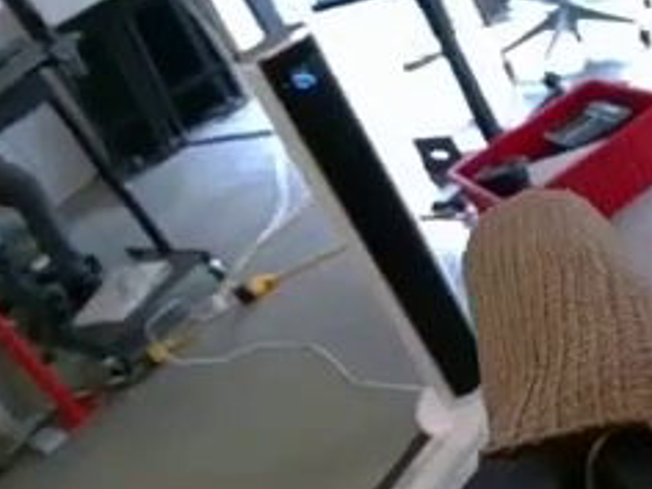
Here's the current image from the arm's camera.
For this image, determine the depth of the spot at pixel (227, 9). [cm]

511.2

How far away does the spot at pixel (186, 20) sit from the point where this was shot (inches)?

204.3

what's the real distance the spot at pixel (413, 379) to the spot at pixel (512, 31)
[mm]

1964

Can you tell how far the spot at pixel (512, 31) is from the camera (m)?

3.731

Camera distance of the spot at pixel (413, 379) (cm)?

231.7

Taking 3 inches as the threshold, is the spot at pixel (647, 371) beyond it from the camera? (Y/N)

Y.

